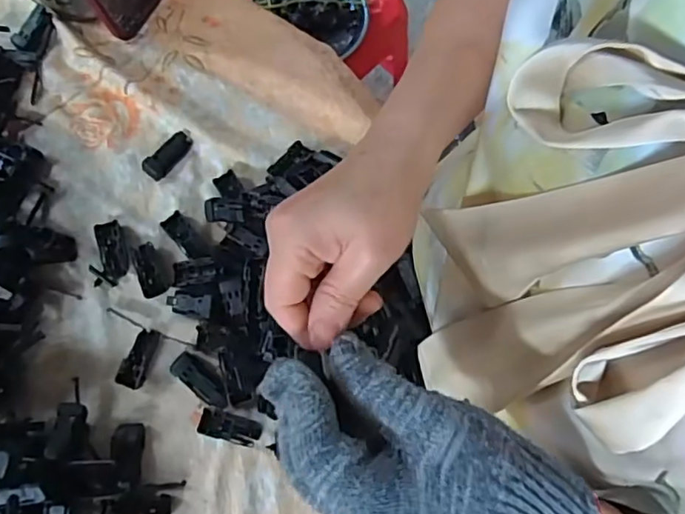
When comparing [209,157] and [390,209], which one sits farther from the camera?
[209,157]

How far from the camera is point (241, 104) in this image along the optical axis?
0.546 m

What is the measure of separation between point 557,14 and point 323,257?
0.530 ft

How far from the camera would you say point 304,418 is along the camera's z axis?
257 millimetres

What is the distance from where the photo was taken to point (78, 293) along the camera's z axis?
0.498 meters

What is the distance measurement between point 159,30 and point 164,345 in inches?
12.05

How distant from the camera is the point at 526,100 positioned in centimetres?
24.4

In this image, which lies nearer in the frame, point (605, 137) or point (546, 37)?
point (605, 137)

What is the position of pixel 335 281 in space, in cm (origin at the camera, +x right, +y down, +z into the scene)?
(-0.4, 1.1, 27.8)

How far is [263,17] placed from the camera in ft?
1.873

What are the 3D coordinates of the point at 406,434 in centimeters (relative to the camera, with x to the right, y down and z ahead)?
(2.6, 7.4, 25.8)

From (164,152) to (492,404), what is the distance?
34.8 centimetres

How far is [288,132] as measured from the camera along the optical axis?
542 millimetres

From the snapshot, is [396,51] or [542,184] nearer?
[542,184]

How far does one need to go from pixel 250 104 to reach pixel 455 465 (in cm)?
39.8

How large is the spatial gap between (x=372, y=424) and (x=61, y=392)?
0.324 metres

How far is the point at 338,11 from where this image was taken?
91.1cm

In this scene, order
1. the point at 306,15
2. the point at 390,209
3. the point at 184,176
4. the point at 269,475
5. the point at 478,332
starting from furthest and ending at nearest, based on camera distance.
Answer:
the point at 306,15, the point at 184,176, the point at 269,475, the point at 478,332, the point at 390,209

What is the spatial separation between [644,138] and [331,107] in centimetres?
37.1

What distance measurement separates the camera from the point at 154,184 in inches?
20.53

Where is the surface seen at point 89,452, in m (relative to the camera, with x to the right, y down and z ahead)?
(-0.198, 0.151, 0.465)

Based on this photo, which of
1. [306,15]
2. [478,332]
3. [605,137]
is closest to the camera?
[605,137]

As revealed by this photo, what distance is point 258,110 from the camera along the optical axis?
1.790 feet
